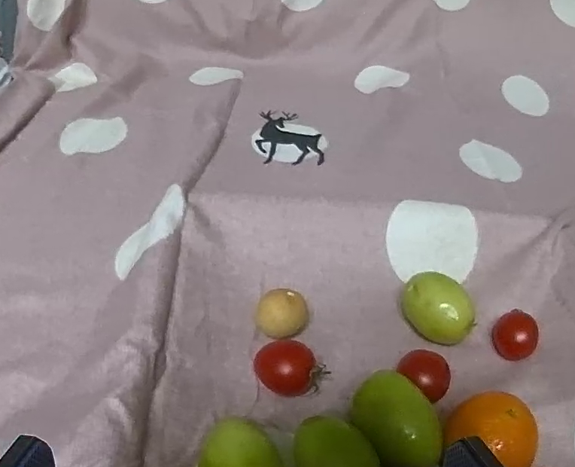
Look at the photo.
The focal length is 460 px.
Input: Estimate the depth separation of the spot at (467, 71) relative to the spot at (79, 389). (in m)
Output: 0.356 m
Input: Figure out whether the spot at (491, 92) or the spot at (159, 423) is nearer the camera.
Output: The spot at (159, 423)
Input: Which is closer to the camera if you compare the spot at (187, 138) and the spot at (559, 133)?
Output: The spot at (187, 138)
Input: Quick check: how far is the spot at (79, 389) from the spot at (467, 71)? (in m)
Output: 0.565 m
Input: Say the depth of the spot at (290, 416). (in m)
Output: 0.212 m
Input: how far between the spot at (159, 423) and the spot at (187, 138)
(in m)
Output: 0.273 m
Input: Give me the direct distance from the spot at (290, 416) to the spot at (559, 133). (in m)
Output: 0.489 m
